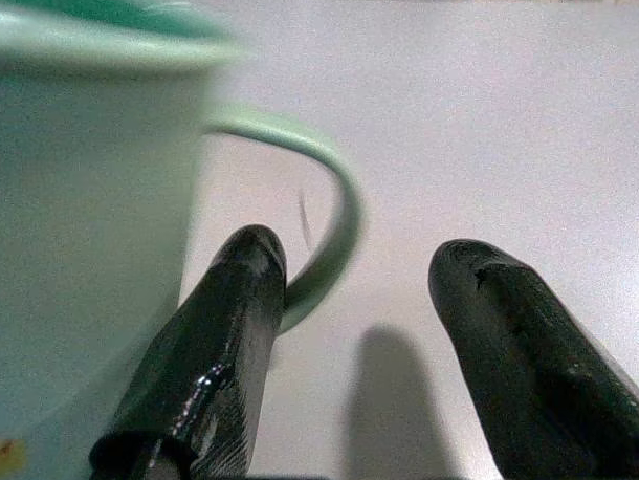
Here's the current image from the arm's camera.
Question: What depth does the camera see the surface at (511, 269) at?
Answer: It's roughly 7.6 cm from the lens.

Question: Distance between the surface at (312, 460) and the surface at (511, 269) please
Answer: Roughly 6.0 cm.

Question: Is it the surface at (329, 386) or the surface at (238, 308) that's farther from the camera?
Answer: That's the surface at (329, 386).

